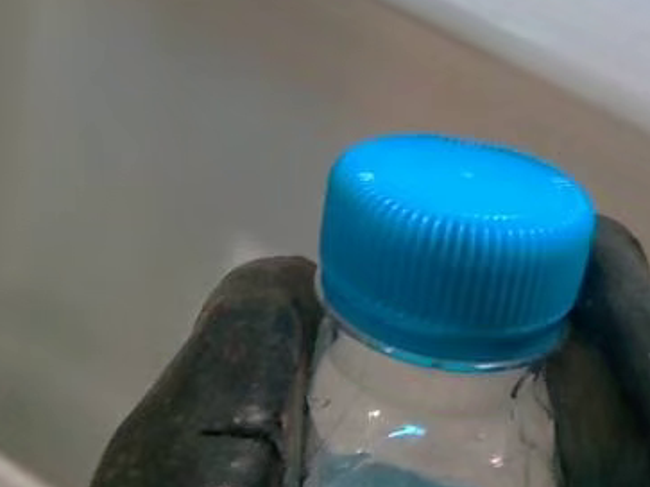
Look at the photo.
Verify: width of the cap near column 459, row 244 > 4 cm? No.
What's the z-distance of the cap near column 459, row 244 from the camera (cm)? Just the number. 6.8
